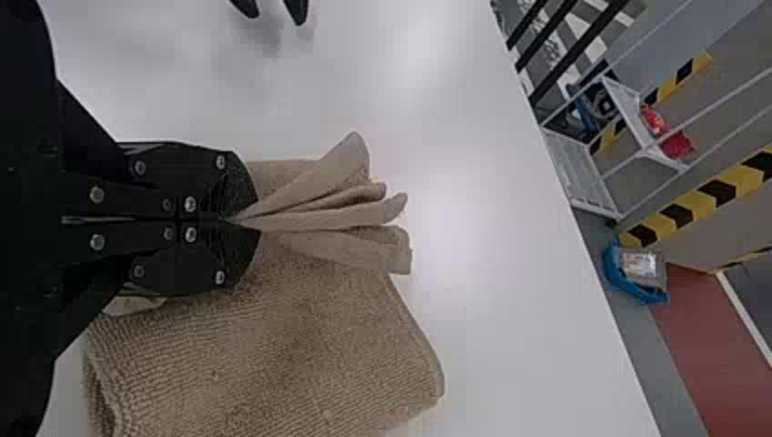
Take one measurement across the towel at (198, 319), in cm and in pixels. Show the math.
True size ≈ 17.9 cm
Endpoints: (86, 343), (387, 280)
Size in pixels = √((387 - 86)² + (343 - 280)²) = 308 px
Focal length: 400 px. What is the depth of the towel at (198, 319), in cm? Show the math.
Depth = focal length × true size / size in pixels = 400 × 17.9 / 308 = 23.2 cm
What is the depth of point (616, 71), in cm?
230.1
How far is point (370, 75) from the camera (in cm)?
46.9
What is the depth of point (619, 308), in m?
1.838
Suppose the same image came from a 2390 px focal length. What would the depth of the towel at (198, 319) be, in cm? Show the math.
Depth = focal length × true size / size in pixels = 2390 × 17.9 / 308 = 138.9 cm
